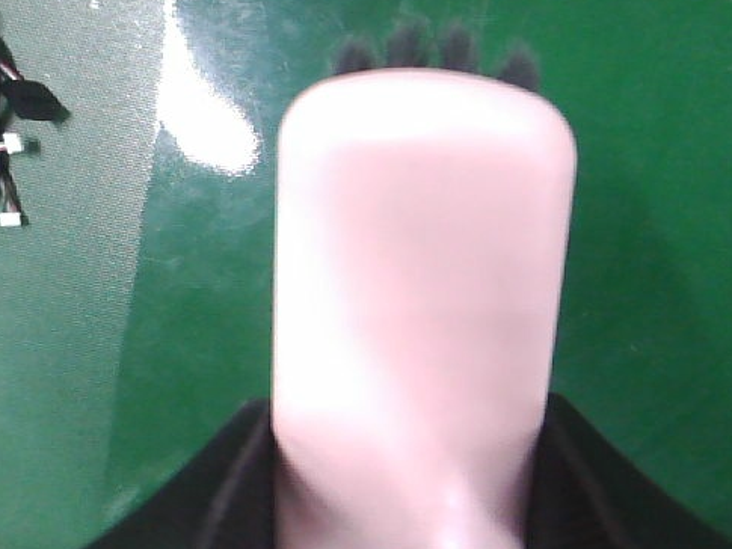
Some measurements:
Q: From the camera, how far is the spot at column 453, row 438 (meters)?
A: 0.101 m
Q: From the camera, how far is the spot at column 52, row 531 (meters)?
A: 0.294 m
Q: From the camera, how far is the spot at column 643, row 100 (meters)?
A: 0.256 m
Q: From the camera, how far is the spot at column 116, row 183 (meters)?
A: 0.271 m
Q: From the camera, how far is the spot at column 692, row 534 (meters)?
A: 0.085 m
Q: From the camera, how far is the spot at column 589, row 281 (meters)?
A: 0.268 m
